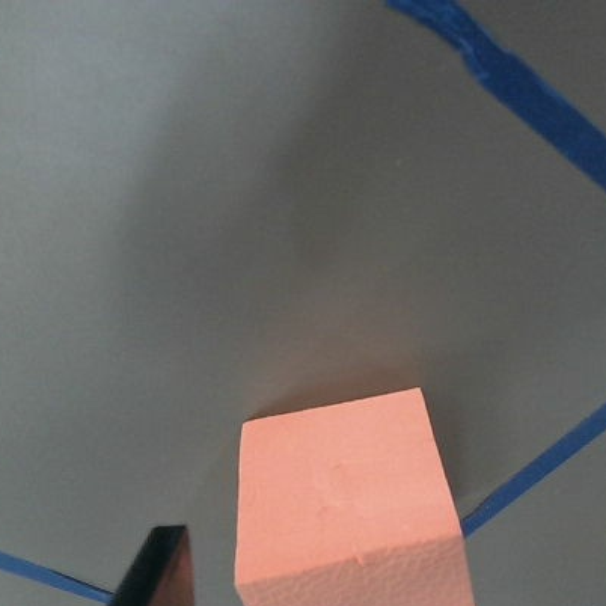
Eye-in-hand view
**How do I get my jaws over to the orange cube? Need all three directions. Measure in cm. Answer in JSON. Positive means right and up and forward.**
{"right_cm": -1.2, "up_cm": -1.7, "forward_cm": 2.0}

